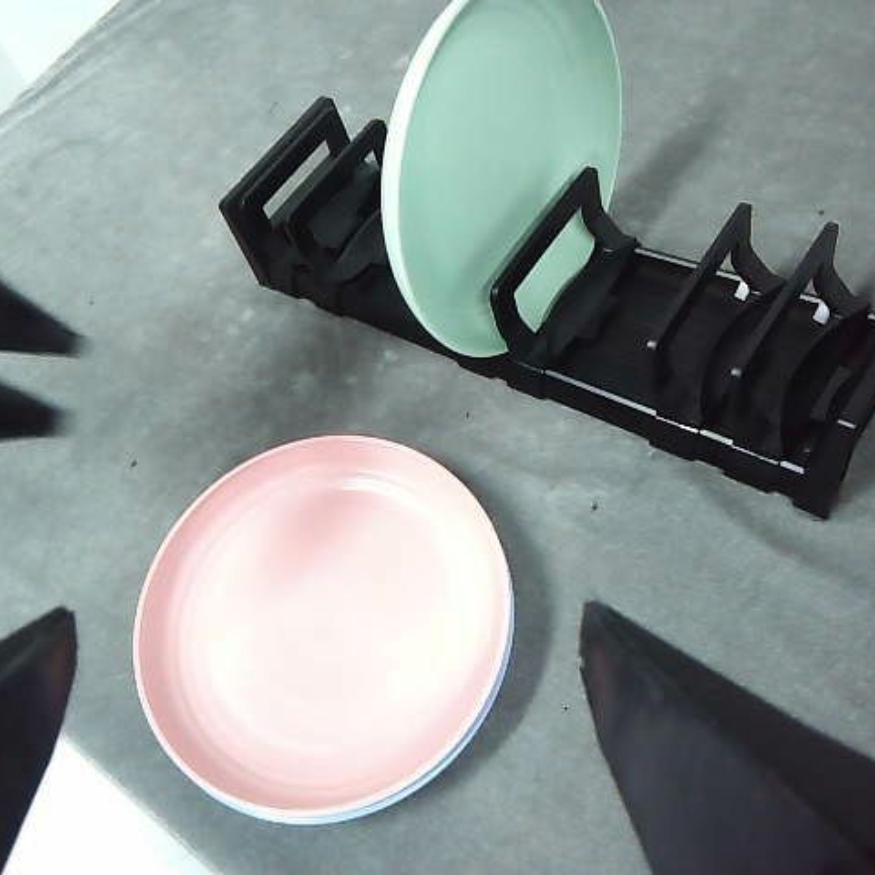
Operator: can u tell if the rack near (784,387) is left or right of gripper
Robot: right
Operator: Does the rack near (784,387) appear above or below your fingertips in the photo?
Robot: above
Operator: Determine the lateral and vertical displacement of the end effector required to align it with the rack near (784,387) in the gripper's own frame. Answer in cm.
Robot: right by 22.9 / down by 5.6
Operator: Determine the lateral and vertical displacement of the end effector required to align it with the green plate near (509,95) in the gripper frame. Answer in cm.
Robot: right by 9.7 / up by 8.2
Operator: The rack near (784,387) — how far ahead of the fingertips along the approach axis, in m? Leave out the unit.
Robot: 0.291
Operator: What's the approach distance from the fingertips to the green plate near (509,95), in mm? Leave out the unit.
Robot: 372
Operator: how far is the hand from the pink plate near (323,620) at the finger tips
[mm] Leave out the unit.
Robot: 327
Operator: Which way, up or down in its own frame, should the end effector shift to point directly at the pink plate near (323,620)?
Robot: down
